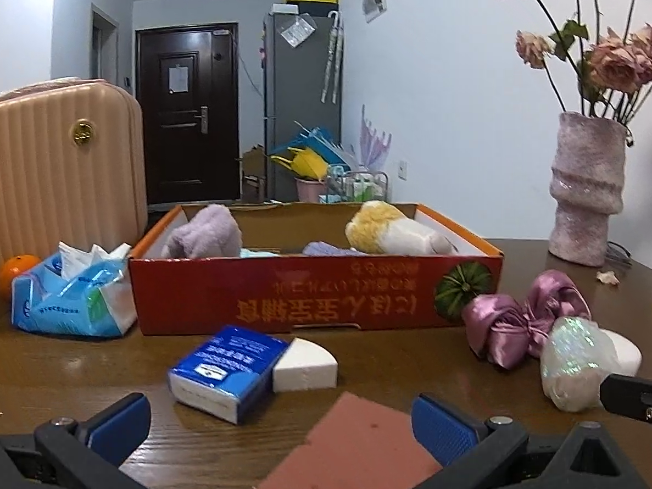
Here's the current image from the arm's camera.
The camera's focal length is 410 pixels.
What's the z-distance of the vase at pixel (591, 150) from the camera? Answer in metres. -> About 0.456m from the camera.
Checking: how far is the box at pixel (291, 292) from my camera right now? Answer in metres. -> It's about 0.328m away.
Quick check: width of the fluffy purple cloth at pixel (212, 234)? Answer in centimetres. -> About 5.6cm, judging by the image.
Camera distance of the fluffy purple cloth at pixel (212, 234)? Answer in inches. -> Roughly 12.5in from the viewpoint.
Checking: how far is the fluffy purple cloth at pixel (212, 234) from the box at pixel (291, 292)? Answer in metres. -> I get 0.077m.
